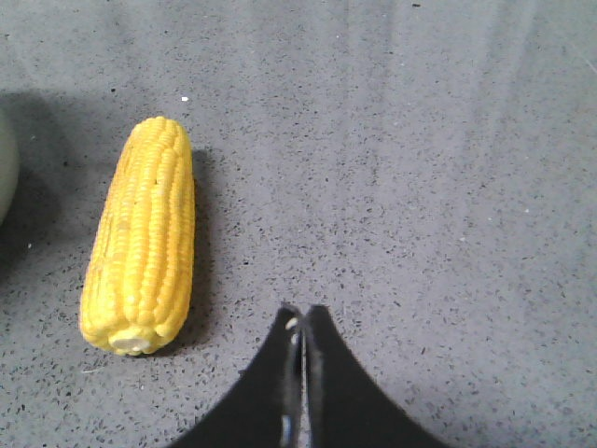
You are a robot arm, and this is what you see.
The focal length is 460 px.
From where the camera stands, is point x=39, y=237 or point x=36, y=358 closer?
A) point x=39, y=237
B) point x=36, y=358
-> B) point x=36, y=358
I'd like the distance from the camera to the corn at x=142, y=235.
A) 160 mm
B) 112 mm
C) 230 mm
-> C) 230 mm
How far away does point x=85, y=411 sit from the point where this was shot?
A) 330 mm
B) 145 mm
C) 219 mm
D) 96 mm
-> C) 219 mm
